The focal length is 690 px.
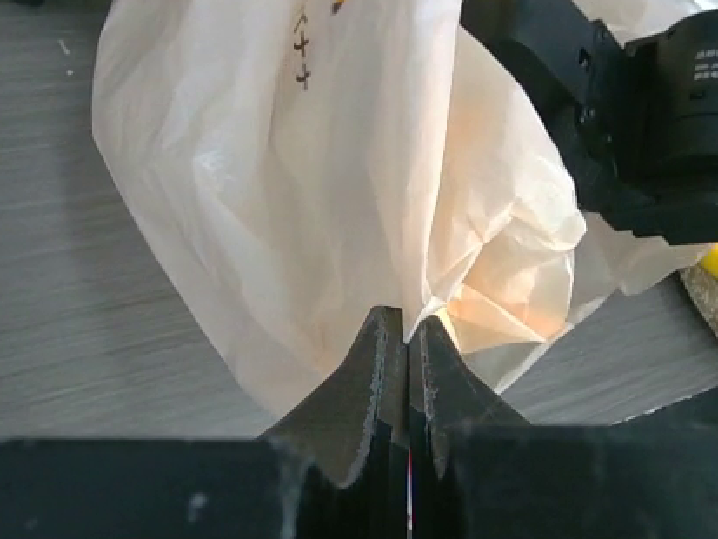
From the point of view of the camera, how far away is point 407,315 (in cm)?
12.8

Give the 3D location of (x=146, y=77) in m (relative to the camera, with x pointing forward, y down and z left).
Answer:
(0.196, -0.055, 0.060)

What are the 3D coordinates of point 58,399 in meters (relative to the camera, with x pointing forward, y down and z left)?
(0.402, 0.072, 0.168)

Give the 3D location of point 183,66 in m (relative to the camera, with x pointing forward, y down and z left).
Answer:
(0.188, -0.055, 0.048)

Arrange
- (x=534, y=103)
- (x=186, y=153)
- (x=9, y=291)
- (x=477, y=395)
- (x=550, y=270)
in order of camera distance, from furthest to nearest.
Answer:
(x=9, y=291) → (x=534, y=103) → (x=186, y=153) → (x=550, y=270) → (x=477, y=395)

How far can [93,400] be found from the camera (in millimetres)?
408

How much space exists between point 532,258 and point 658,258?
0.892 feet

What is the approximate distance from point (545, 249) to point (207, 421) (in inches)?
12.95

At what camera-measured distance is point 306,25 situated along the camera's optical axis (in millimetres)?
184

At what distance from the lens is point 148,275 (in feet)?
1.41

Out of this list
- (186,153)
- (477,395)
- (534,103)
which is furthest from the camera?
(534,103)

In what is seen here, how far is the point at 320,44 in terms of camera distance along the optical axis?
175mm

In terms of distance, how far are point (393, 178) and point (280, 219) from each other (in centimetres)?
4.1

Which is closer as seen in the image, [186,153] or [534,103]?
[186,153]

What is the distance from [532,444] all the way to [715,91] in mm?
235

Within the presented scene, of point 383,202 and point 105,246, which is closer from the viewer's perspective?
point 383,202

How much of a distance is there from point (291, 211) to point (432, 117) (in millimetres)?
46

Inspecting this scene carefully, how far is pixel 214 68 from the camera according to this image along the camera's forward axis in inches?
7.32

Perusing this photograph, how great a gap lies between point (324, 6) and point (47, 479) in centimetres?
16.8

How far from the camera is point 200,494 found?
0.111 feet

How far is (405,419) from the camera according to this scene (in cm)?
9.2

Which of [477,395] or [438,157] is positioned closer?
[477,395]

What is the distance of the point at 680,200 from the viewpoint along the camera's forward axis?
23.5cm
